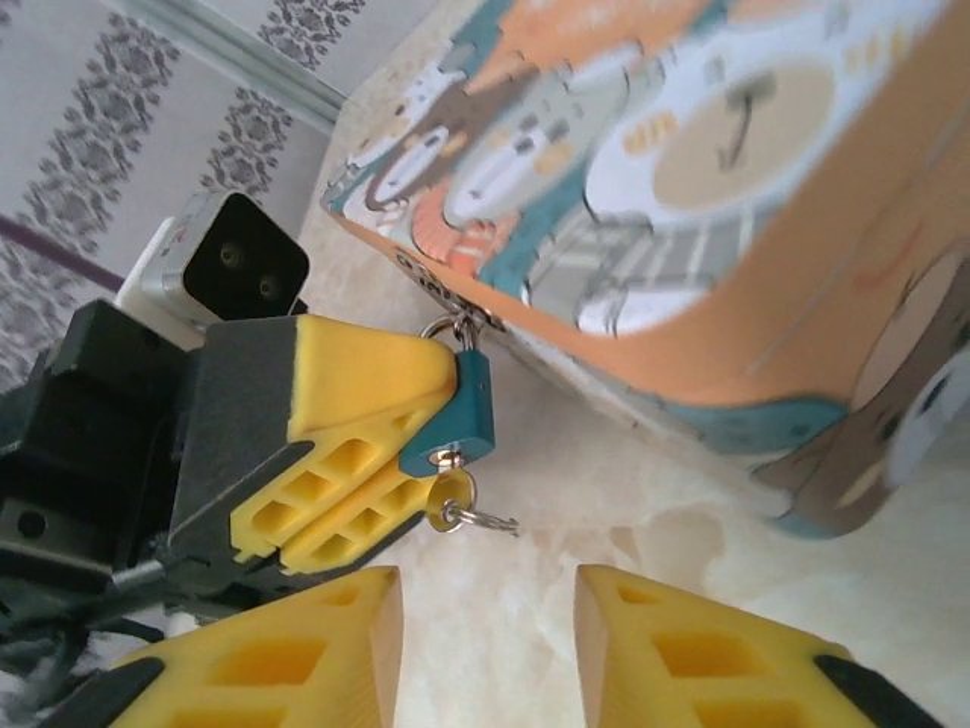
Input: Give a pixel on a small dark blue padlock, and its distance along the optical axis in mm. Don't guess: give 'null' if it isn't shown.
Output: (470, 404), 137 millimetres
